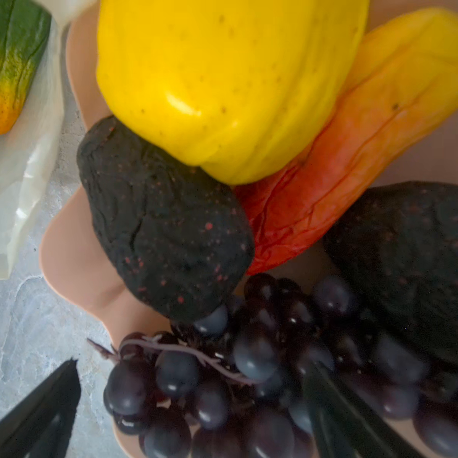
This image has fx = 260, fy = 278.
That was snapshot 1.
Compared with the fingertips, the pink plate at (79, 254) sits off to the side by 2.3 inches to the left.
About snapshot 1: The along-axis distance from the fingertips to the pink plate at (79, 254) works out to 2.2 inches.
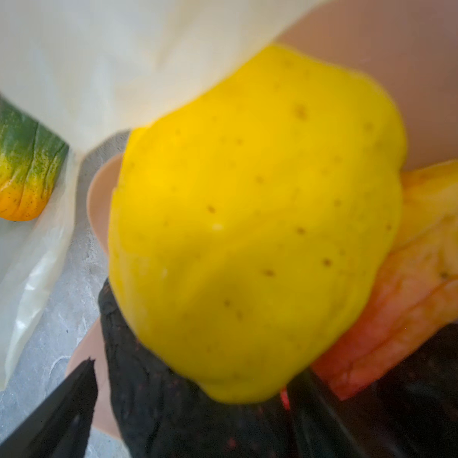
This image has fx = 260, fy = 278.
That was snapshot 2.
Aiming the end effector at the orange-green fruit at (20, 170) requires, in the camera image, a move up.
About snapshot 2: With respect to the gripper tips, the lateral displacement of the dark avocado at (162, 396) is 0.3 inches to the left.
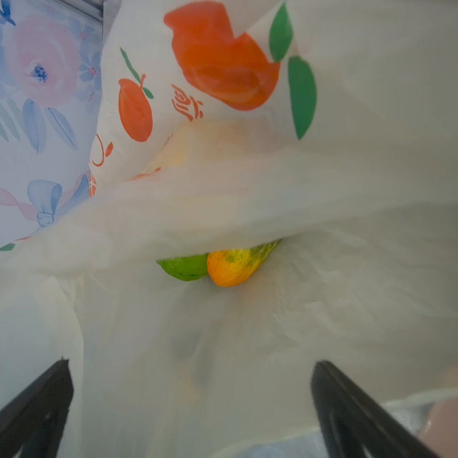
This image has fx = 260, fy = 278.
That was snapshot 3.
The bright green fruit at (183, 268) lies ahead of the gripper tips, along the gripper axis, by 5.9 inches.
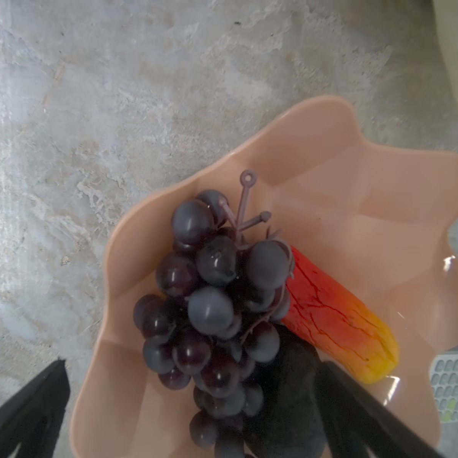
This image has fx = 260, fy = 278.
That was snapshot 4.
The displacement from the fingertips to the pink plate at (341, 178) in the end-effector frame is 3.6 inches to the right, 1.7 inches up and 3.4 inches forward.
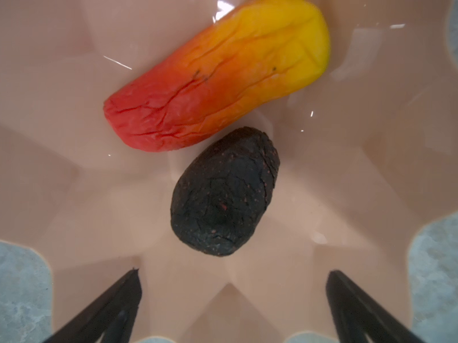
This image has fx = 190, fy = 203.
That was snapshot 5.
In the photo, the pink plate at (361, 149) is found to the right of the gripper.
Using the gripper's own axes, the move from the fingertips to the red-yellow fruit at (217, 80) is 0.2 inches to the left, 3.3 inches up and 1.4 inches forward.
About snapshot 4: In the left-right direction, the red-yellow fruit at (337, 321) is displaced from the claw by 3.6 inches to the right.
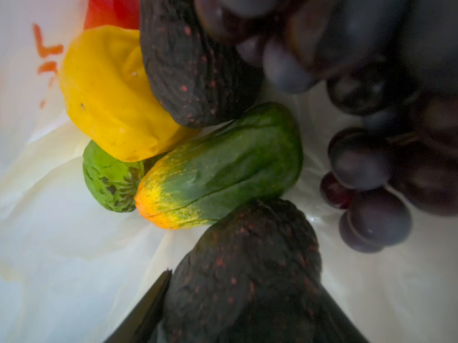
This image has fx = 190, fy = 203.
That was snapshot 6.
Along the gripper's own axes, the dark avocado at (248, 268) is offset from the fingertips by 0.2 inches to the right, 1.3 inches up and 0.7 inches back.
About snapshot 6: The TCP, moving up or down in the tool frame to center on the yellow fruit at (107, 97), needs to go 3.0 inches up.
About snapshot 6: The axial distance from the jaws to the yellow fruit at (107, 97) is 1.4 inches.
